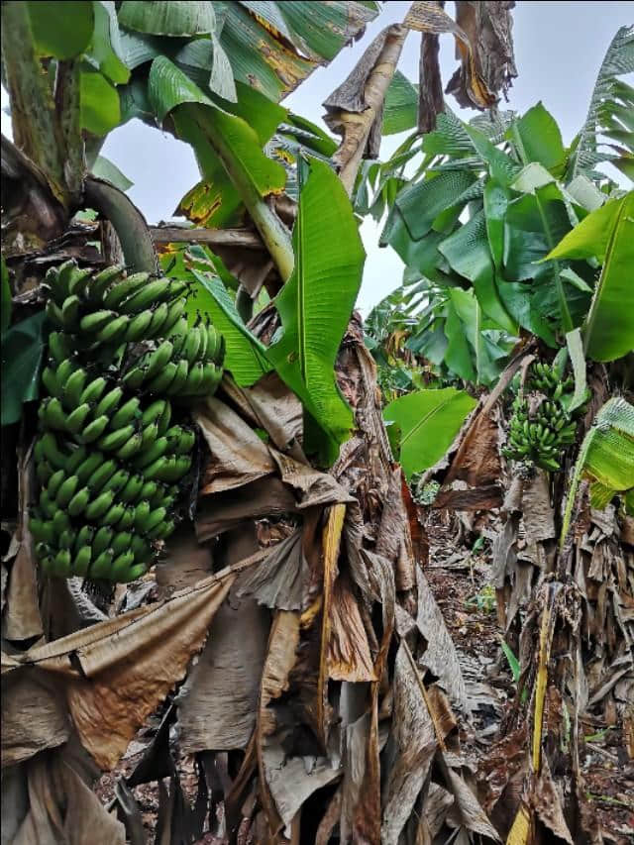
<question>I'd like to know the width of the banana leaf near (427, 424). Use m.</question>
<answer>The span of the banana leaf near (427, 424) from edge to edge is 0.34 metres.</answer>
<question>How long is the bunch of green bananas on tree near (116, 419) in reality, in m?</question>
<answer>Physically, the bunch of green bananas on tree near (116, 419) is about 0.72 metres in length.</answer>
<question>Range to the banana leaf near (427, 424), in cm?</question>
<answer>The banana leaf near (427, 424) sits 394 centimetres from the camera.</answer>
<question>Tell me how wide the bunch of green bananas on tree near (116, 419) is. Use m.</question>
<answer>For the bunch of green bananas on tree near (116, 419), the width is 0.37 metres.</answer>
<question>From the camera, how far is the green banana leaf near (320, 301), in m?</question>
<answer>The distance between the lens and the green banana leaf near (320, 301) is 2.27 metres.</answer>
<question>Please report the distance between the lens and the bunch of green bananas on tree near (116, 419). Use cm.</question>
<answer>From where the picture was taken, the bunch of green bananas on tree near (116, 419) is about 195 centimetres away.</answer>
